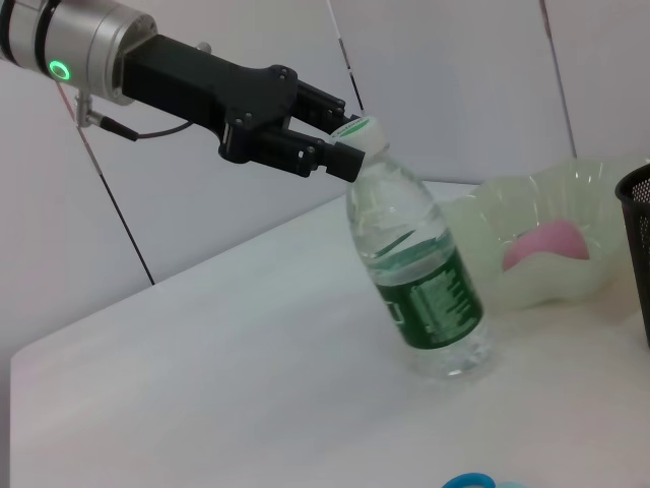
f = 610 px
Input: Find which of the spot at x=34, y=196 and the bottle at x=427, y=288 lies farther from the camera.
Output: The spot at x=34, y=196
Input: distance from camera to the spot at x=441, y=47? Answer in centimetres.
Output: Roughly 75.3 cm
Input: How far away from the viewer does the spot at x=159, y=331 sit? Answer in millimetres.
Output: Roughly 687 mm
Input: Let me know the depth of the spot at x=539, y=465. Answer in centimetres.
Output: Roughly 32.1 cm
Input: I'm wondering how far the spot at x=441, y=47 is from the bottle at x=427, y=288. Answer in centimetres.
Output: Roughly 45.9 cm
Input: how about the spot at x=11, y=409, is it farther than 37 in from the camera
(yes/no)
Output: No
